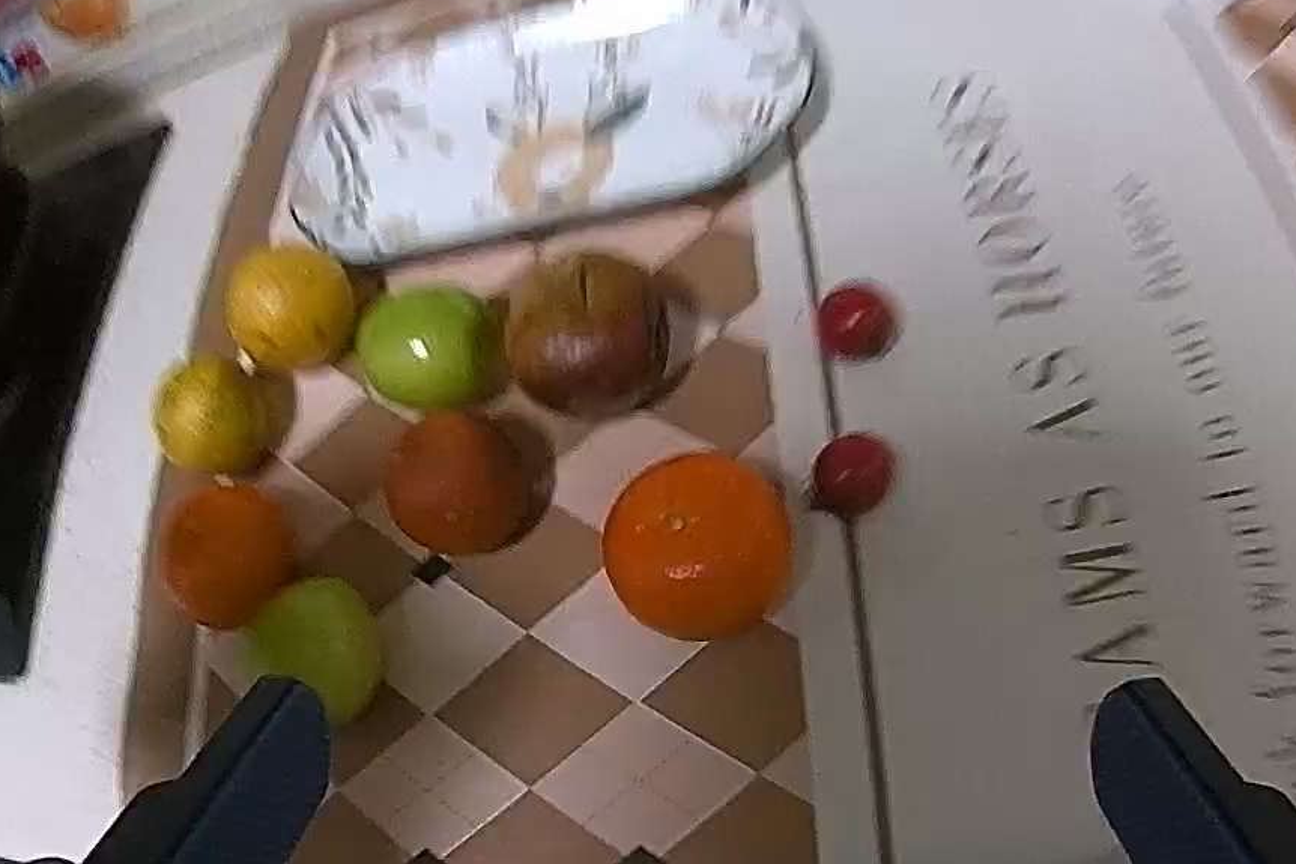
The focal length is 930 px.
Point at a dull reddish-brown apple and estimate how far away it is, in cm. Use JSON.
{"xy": [591, 332], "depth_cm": 34.6}
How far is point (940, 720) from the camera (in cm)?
30.1
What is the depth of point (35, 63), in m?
0.58
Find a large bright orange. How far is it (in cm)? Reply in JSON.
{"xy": [696, 546], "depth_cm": 29.7}
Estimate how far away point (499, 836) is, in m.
0.31
